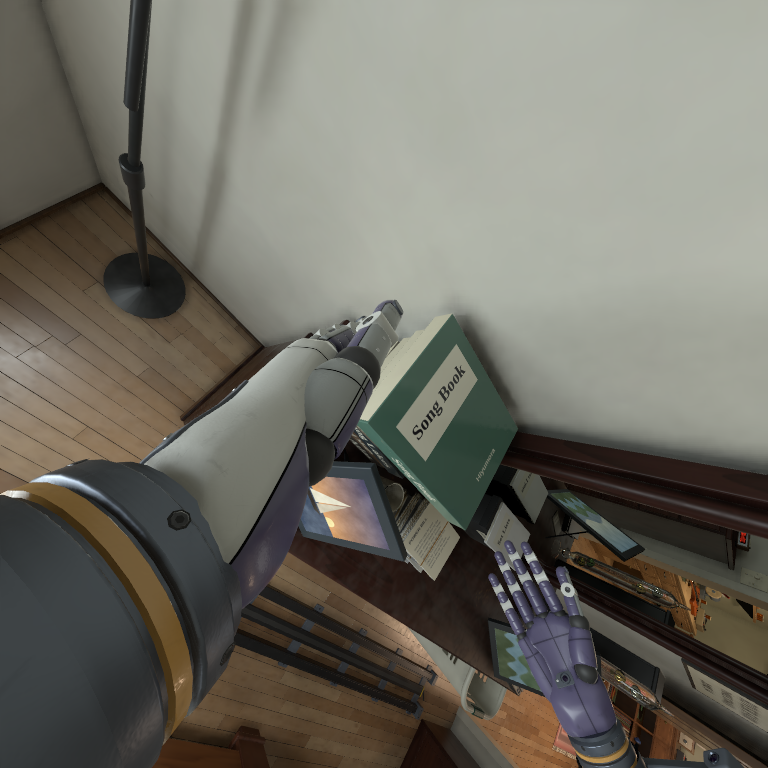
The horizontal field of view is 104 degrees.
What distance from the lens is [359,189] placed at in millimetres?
432

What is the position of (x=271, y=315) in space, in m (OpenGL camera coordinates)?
(-0.397, 0.242, -1.041)

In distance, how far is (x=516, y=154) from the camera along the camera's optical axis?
0.959 feet

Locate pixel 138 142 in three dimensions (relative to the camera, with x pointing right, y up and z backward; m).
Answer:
(-0.373, 0.367, -0.448)

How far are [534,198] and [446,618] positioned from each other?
1141 millimetres

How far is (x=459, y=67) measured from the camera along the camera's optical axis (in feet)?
0.89

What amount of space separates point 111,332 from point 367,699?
8.190 feet

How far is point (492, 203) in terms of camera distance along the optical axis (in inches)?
13.33

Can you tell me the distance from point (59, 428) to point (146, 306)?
0.52 meters

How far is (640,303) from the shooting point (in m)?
0.32

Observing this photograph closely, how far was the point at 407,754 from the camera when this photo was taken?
2.08 m

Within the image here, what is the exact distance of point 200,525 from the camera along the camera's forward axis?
0.06m

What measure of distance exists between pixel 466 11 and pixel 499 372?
17.39 inches

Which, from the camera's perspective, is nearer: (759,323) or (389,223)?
(759,323)

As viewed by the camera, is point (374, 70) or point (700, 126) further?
point (374, 70)

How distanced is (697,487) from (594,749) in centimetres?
32.6

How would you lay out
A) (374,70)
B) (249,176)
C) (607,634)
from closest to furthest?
1. (374,70)
2. (249,176)
3. (607,634)

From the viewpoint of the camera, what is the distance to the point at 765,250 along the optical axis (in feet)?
0.79

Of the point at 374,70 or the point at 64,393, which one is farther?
the point at 64,393

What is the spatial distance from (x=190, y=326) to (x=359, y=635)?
1946mm

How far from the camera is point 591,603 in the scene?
1.03 metres

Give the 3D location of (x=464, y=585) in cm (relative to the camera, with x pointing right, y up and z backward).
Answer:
(27.2, -68.0, -99.4)

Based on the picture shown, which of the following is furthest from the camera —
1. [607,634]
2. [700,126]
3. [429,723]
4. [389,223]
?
[429,723]
